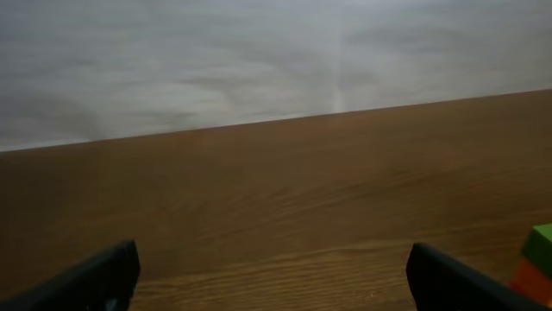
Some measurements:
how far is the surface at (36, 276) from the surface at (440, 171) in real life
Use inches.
21.7 inches.
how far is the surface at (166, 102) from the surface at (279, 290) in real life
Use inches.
18.3 inches.
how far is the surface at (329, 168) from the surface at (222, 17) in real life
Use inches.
13.8 inches.
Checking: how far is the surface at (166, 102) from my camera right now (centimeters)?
59.6 centimeters.
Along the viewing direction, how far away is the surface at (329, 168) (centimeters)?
46.2 centimeters.
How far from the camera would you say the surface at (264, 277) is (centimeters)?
28.9 centimeters.
